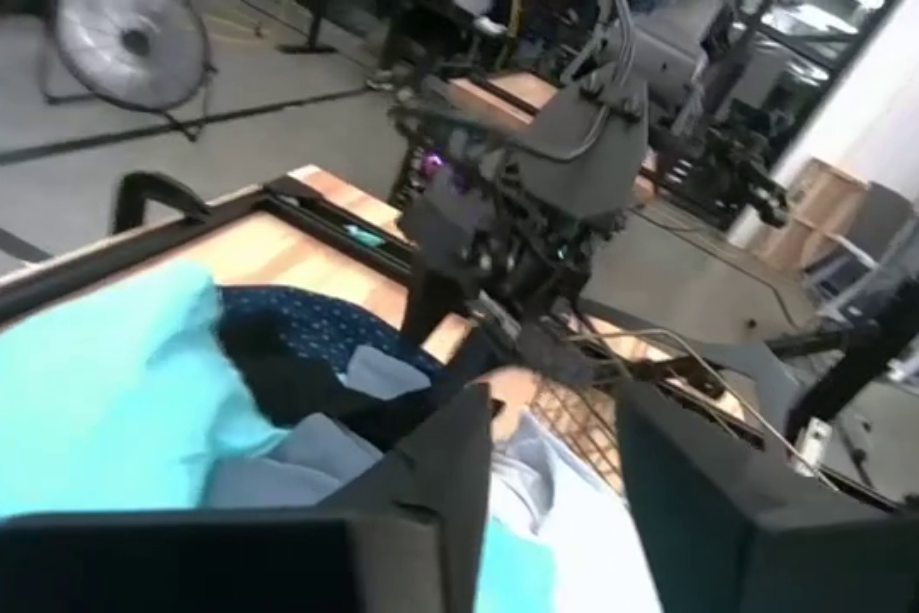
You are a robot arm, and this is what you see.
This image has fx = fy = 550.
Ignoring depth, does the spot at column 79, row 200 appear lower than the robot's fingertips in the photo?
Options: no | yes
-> no
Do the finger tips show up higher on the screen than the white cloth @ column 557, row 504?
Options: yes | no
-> yes
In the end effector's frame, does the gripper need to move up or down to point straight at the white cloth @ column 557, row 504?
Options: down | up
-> down
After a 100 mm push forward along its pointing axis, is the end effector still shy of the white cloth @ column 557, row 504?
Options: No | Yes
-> Yes
